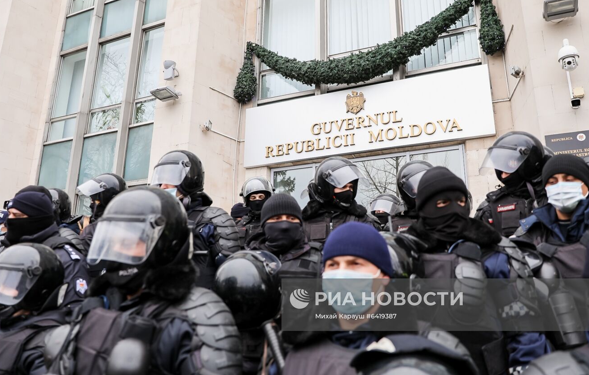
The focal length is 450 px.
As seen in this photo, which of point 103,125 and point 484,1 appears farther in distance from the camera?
point 103,125

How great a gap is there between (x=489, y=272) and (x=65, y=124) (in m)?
13.4

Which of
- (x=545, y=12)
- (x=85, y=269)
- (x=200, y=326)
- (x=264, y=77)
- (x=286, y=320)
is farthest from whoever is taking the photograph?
(x=264, y=77)

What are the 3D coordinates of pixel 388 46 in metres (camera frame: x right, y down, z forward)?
(1.90, -2.85, 8.98)

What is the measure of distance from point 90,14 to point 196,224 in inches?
491

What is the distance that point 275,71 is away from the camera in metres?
10.7

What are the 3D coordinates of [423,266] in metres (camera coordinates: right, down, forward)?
(0.69, 0.42, 2.39)

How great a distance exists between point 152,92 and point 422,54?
19.5 ft

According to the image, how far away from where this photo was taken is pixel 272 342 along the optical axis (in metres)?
2.09

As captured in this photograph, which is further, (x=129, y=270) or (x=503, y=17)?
(x=503, y=17)

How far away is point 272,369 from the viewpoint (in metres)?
2.04

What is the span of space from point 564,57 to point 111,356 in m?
7.28

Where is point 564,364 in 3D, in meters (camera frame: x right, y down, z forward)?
(0.90, 0.59, 1.49)

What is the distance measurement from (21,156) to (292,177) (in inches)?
323

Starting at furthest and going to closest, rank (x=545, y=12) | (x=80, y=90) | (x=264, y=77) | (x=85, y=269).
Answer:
1. (x=80, y=90)
2. (x=264, y=77)
3. (x=545, y=12)
4. (x=85, y=269)

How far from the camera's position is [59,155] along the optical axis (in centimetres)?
1275

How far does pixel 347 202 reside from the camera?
14.7 ft

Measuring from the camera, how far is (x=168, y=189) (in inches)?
160

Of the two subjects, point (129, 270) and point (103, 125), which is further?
point (103, 125)

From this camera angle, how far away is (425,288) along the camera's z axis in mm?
2307

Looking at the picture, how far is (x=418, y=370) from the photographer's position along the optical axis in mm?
1249

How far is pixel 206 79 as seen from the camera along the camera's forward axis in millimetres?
10317

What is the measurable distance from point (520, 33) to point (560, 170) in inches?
217
